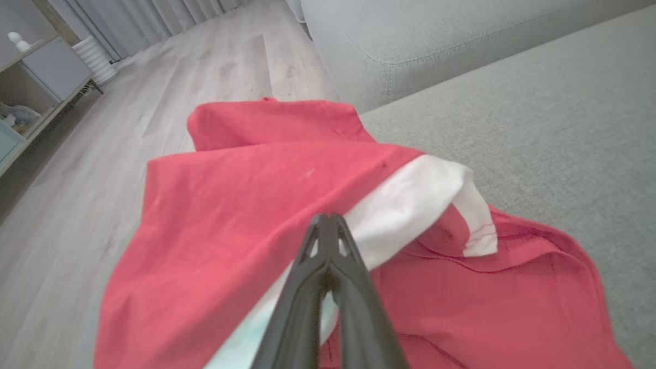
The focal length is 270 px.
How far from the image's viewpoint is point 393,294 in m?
0.130

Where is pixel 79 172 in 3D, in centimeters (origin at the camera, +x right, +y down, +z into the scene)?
(-128.1, -6.2, 133.9)

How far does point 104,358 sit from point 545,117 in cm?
32.9

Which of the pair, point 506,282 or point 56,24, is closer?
point 506,282

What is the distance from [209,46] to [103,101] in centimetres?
93.4

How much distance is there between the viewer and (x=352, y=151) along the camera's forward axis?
0.418 feet

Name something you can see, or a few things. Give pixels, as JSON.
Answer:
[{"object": "white band", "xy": [409, 204]}]

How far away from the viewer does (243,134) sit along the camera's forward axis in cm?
14.5

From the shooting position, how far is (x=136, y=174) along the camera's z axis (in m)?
1.150

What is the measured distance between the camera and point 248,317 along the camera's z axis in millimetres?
96

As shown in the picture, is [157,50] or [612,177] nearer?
[612,177]

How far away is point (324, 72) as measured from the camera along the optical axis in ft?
4.132

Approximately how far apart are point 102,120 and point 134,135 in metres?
0.602

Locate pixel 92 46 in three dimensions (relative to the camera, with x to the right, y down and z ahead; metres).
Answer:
(-2.053, -1.209, 2.296)

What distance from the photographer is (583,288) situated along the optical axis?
124 millimetres

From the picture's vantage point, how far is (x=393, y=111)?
0.975 ft

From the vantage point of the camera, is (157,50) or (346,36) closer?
(346,36)

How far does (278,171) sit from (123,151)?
1.598 m
